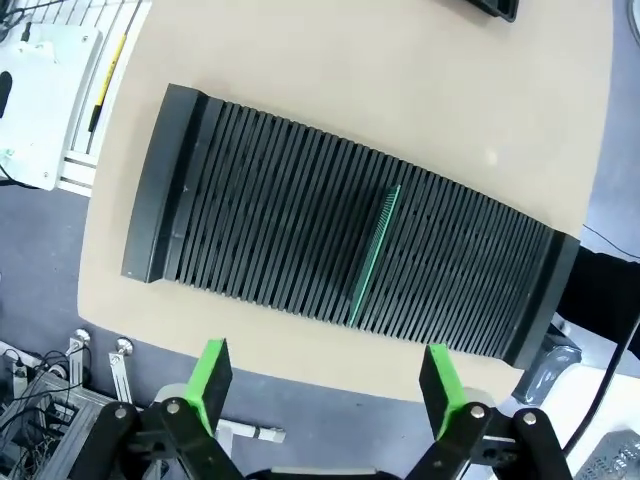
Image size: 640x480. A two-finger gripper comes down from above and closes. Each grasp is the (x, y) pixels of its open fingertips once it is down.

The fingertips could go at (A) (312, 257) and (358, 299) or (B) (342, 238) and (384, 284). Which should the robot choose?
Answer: B

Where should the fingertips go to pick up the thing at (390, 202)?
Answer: [[354, 254], [381, 260]]

